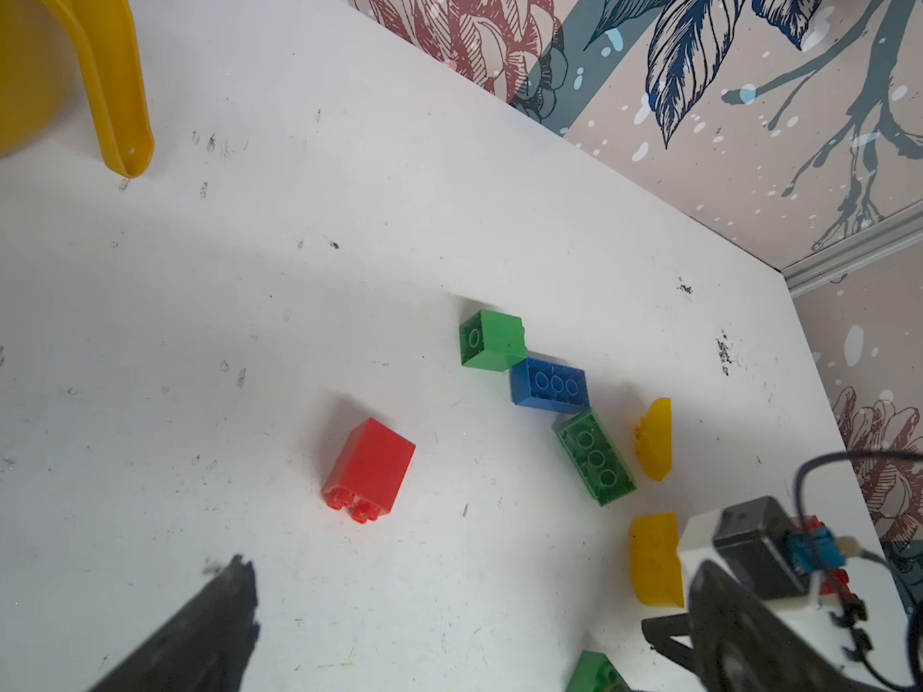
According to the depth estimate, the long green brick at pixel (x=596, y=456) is 35 centimeters from the camera.
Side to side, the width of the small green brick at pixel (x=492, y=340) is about 5 centimeters.
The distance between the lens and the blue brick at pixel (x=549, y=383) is 35 centimeters.
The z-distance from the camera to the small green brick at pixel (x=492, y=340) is 32 centimeters.
